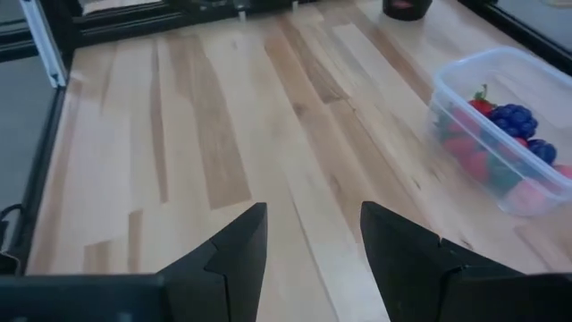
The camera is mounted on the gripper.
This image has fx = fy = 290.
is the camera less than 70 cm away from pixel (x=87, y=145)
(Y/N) Y
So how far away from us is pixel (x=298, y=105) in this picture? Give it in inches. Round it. 16 in
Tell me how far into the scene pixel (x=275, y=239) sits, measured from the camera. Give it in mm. 294 mm
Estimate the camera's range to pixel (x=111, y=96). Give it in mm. 438 mm
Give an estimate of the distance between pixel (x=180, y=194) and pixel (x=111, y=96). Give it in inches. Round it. 9 in
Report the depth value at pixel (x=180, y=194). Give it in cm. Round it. 33 cm
